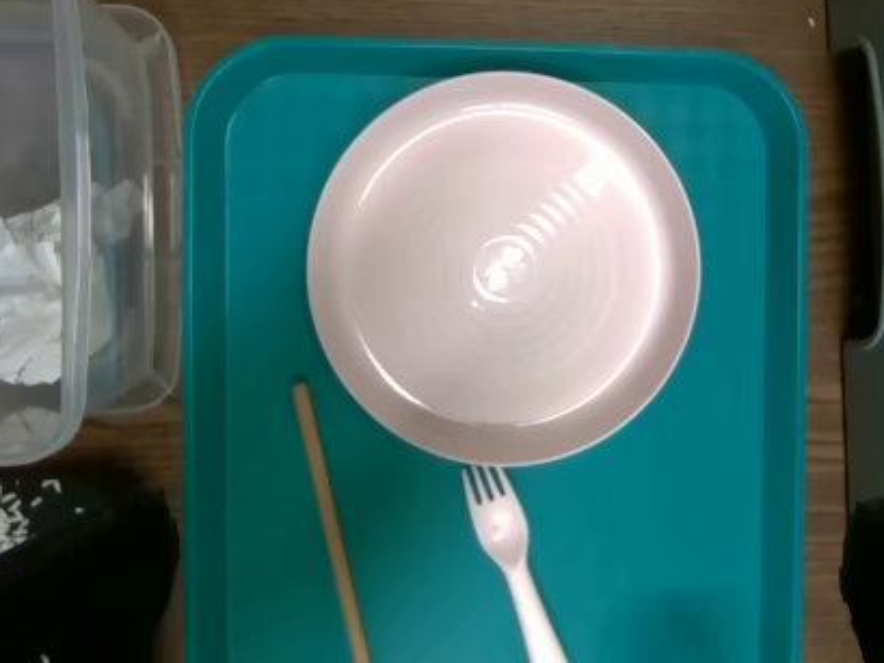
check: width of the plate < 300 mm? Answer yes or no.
yes

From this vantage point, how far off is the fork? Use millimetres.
347 mm

